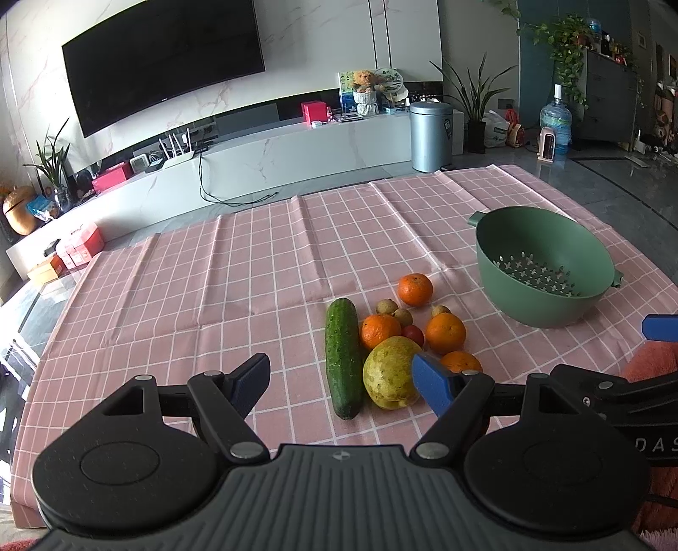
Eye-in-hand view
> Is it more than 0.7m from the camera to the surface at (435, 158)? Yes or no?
yes
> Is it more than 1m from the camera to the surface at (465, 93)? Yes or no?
yes
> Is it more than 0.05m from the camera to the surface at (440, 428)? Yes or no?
yes
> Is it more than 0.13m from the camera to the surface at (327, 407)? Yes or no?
yes
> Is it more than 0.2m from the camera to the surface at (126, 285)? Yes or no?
yes
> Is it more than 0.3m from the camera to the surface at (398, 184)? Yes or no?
yes
